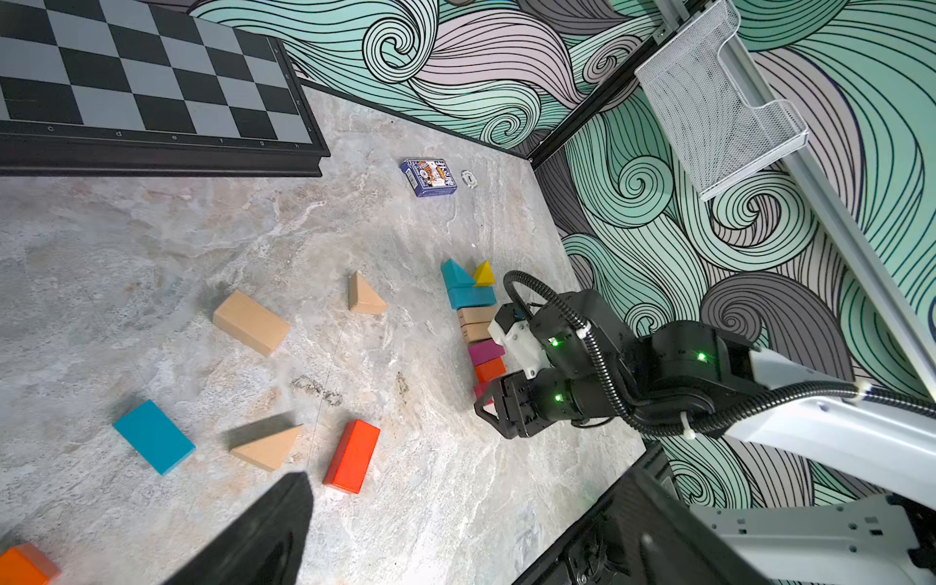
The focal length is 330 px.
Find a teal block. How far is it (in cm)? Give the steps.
Pixel: (147, 429)
Endpoints: (130, 411), (179, 462)
Span in pixels = sqrt((179 - 130)**2 + (462 - 411)**2) = 71 px
True span ~ 5.0 cm
Depth = focal length * true span / span in pixels = 330 * 5.0 / 71 = 23.2 cm
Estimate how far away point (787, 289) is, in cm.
58.1
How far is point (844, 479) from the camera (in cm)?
54.0
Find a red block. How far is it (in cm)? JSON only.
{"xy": [346, 474], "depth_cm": 31.3}
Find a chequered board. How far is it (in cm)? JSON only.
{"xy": [144, 71], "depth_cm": 32.6}
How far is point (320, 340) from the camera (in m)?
0.37
